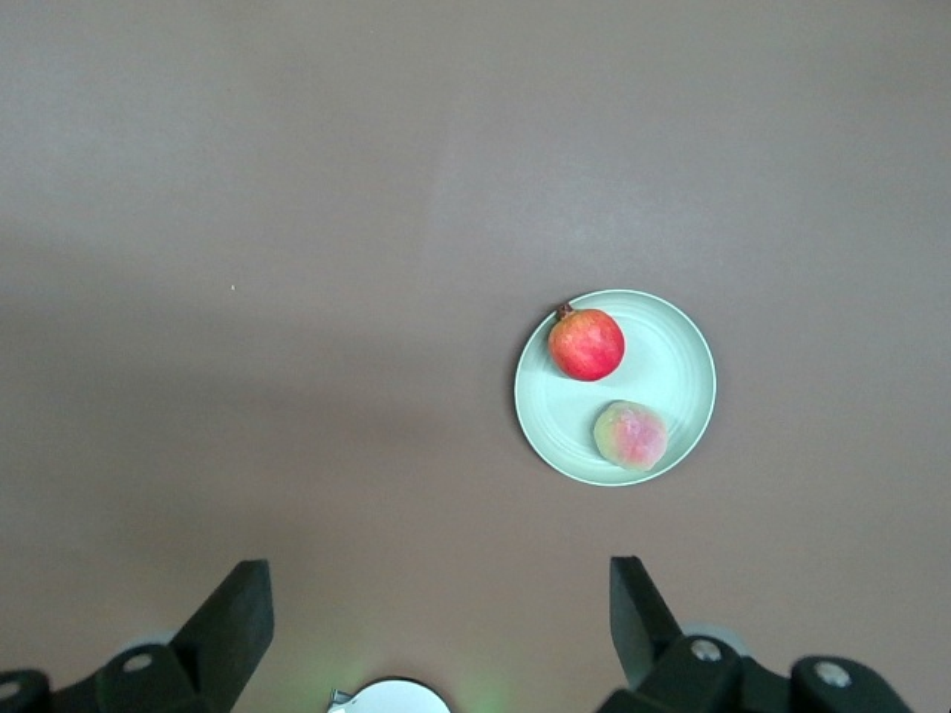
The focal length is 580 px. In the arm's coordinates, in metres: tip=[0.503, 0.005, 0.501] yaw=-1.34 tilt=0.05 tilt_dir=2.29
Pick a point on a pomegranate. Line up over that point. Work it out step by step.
Pomegranate: at (586, 340)
Spot straight below the gripper: (484, 349)
Gap right in the picture ≈ 0.106 m
Gap up in the picture ≈ 0.017 m
Picture right, in the arm's axes = (cos(yaw), sin(yaw)) = (cos(-1.34), sin(-1.34)) = (0.229, -0.973)
Picture up, in the arm's axes = (-sin(yaw), cos(yaw)) = (0.973, 0.229)
Move = gap right · picture right + gap up · picture up = 0.106 · (0.229, -0.973) + 0.017 · (0.973, 0.229) = (0.041, -0.099) m
New position = tip + move = (0.503, 0.005) + (0.041, -0.099) = (0.544, -0.094) m
Distance to move = √(0.041² + (-0.099)²) = 0.107 m
Lined up before the move (within 0.02 m)? 0.107 ≥ 0.02, so no
